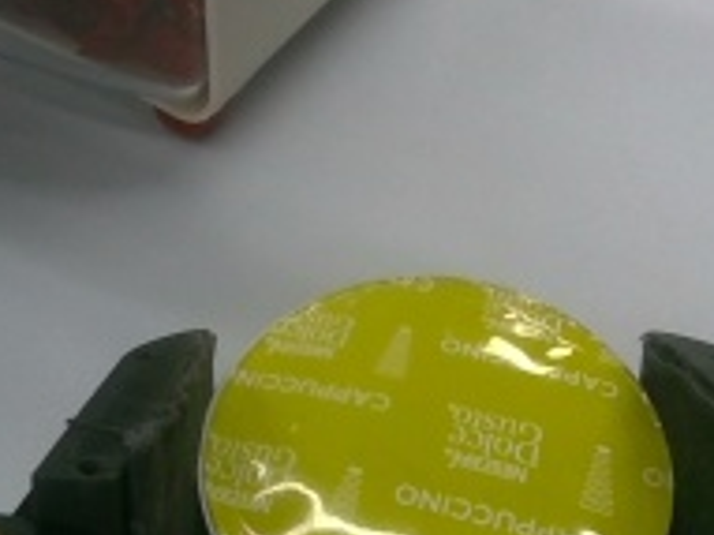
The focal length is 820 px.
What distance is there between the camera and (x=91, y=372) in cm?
15.0

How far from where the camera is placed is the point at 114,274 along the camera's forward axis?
0.544 feet

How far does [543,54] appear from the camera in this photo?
230 millimetres

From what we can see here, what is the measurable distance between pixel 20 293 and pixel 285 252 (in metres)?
0.054

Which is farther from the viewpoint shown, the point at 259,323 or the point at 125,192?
the point at 125,192

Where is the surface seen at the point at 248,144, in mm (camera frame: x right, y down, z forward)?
(-26, -29, 195)

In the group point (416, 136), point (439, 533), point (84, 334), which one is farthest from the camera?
point (416, 136)

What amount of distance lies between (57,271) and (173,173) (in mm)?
36

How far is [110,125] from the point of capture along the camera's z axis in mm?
195

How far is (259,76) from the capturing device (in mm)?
212

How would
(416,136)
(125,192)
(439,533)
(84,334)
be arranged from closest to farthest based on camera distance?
(439,533) < (84,334) < (125,192) < (416,136)

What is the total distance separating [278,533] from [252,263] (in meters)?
0.097

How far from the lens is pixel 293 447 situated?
85mm

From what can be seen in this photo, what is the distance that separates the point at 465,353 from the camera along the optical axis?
3.65 inches

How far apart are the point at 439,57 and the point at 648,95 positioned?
0.186 feet

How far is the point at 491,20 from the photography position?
0.238m

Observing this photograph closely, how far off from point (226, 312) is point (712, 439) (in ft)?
0.334

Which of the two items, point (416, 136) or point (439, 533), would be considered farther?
point (416, 136)

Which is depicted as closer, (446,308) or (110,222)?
(446,308)

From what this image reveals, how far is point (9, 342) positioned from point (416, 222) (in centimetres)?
8.8

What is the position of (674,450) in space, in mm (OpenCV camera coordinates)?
(35, 20, 88)

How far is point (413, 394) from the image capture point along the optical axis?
0.089 m

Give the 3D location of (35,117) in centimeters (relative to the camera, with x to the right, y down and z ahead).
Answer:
(-7.6, -3.5, 19.5)
